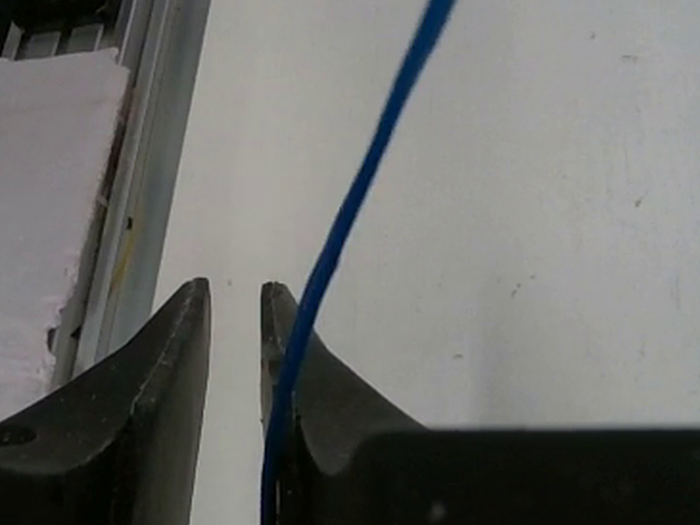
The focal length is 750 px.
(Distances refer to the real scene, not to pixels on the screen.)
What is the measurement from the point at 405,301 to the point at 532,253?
0.05 meters

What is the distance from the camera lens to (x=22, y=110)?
0.40m

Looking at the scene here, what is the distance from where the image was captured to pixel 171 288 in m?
0.33

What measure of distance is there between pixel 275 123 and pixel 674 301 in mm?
185

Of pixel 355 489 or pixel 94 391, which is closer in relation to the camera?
pixel 355 489

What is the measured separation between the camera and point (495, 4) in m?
0.35

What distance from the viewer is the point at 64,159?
37.9 centimetres

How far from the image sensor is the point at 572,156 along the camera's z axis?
30.9cm

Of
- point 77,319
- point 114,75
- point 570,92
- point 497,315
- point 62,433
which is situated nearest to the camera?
point 62,433

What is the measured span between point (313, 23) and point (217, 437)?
0.21 metres

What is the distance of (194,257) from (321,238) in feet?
0.20

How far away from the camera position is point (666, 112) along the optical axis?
0.31m

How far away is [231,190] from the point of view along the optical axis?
1.131 ft

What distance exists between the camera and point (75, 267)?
13.67 inches

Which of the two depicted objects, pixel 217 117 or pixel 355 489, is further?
pixel 217 117

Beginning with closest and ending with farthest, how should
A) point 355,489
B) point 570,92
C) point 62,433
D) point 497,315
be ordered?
1. point 355,489
2. point 62,433
3. point 497,315
4. point 570,92

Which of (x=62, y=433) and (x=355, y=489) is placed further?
(x=62, y=433)

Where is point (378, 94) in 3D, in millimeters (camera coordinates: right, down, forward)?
(13, -77, 344)

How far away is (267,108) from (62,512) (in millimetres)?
326

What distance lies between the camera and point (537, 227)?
30.1cm

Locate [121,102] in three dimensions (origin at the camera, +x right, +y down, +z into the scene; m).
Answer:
(-0.121, -0.085, 0.386)

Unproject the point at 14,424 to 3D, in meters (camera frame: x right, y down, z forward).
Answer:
(-0.036, 0.018, 0.078)

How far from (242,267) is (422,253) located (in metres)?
0.08
